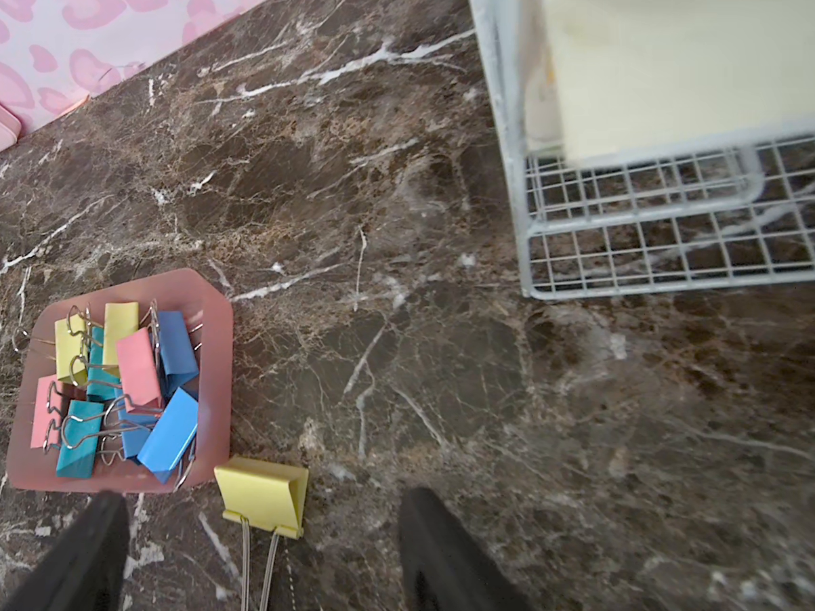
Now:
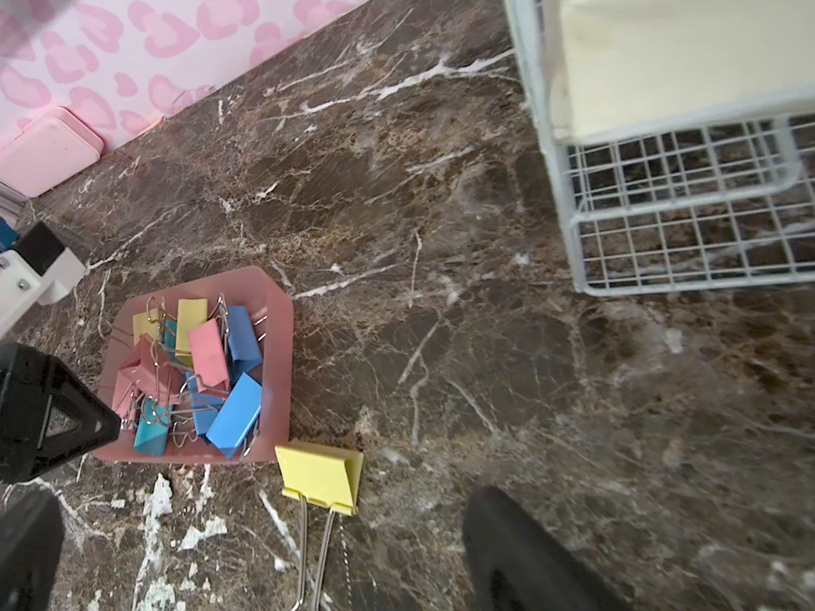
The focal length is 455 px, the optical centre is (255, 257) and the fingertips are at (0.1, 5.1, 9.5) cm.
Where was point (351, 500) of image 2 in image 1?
[296, 522]
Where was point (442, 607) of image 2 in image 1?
out of view
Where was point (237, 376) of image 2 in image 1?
[171, 391]
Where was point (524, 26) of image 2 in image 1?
[503, 11]
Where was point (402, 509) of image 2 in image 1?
[349, 528]
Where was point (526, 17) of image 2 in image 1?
[508, 0]
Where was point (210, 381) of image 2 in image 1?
[140, 398]
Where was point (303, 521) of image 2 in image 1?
[246, 545]
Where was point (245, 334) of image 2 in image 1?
[179, 344]
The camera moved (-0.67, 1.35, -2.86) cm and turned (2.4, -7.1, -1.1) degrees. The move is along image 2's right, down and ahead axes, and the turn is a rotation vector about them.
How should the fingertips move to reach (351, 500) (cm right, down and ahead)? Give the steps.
Same point in image 1: (296, 522)
Lens distortion: small
With the camera's turn undone = (296, 522) rotated by (-2.4, 7.1, 1.1) degrees = (350, 555)
Disparity in y = 555 - 500 = 55 px
Pixels from centre = 555 - 257 = 298 px
Depth = (focal length * move down - pixels from centre * move ahead) / disparity = (455 * 1.35 - 298 * (-2.86)) / 55 = (614.25 - (-852.28)) / 55 = 1466.53 / 55 = 26.7 cm
Right of the camera ~ 5.6 cm
Down from the camera ~ 13.3 cm
Offset = (right, down, depth) - fingertips = (5.6, 13.3, 26.7) - (0.1, 5.1, 9.5) = (5.5, 8.2, 17.2) cm
Between the fingers? no
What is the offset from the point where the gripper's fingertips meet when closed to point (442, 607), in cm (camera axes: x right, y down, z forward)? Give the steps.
Same point in image 1: out of view, so can't triangulate
Depth ~ 23.0 cm
Right of the camera ~ 9.5 cm
Down from the camera ~ 16.6 cm
Offset = (right, down, depth) - fingertips = (9.5, 16.6, 23.0) - (0.1, 5.1, 9.5) = (9.4, 11.5, 13.5) cm
Between the fingers? no
